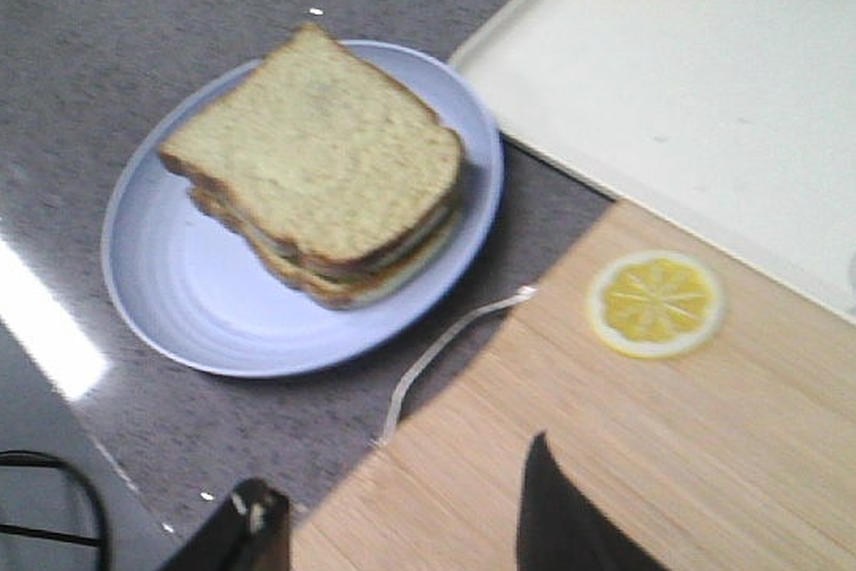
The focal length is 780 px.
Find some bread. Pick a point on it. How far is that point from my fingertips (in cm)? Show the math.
Where the fingertips would meet: pixel (403, 530), depth ≈ 11.7 cm
Bread: pixel (322, 156), depth ≈ 39.8 cm
Forward = object depth - fingertip depth = 39.8 - 11.7 = 28.1 cm
Right of the fingertips ≈ -3.4 cm
Down from the fingertips ≈ -11.4 cm
Distance = √(forward² + right² + down²) = √(28.1² + (-3.4)² + (-11.4)²) = 30.5 cm
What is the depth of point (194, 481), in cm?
39.3
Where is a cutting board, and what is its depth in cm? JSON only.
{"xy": [739, 454], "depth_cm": 32.1}
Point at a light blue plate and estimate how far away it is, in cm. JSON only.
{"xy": [186, 283], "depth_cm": 44.9}
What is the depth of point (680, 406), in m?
0.34
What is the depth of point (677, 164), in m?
0.41
